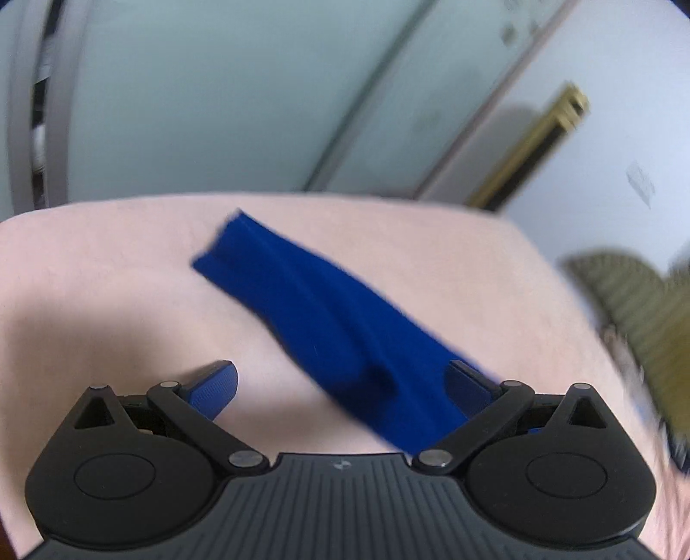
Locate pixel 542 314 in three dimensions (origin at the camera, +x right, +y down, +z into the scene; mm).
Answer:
(309, 41, 429)

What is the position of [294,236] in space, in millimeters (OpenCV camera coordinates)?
(-34, -37, 234)

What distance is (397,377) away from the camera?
18.7 centimetres

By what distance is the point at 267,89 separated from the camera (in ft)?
1.792

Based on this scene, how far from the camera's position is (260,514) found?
4.4 centimetres

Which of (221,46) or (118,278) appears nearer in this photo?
(118,278)

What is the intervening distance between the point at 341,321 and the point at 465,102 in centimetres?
124.8

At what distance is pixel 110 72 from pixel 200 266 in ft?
1.371

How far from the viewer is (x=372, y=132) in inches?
34.50

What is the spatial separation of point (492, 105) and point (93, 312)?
1.556 m

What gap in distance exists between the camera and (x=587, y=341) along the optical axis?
517mm

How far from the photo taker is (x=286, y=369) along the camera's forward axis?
0.535ft

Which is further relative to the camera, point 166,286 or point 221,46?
point 221,46

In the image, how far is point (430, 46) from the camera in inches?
26.33

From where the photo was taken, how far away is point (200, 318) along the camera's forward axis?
155mm

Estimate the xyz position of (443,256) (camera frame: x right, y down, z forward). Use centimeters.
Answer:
(11.2, -3.3, 34.2)

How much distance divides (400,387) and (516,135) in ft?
4.709

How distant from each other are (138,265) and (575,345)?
1.999 ft

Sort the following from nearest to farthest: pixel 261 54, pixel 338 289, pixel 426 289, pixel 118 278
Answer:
pixel 118 278, pixel 338 289, pixel 426 289, pixel 261 54

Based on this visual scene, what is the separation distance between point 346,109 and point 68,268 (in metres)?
0.770

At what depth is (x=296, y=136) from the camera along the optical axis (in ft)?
2.369

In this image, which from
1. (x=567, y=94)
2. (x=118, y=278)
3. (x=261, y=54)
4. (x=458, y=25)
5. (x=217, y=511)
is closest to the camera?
(x=217, y=511)

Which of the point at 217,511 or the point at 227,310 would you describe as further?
the point at 227,310
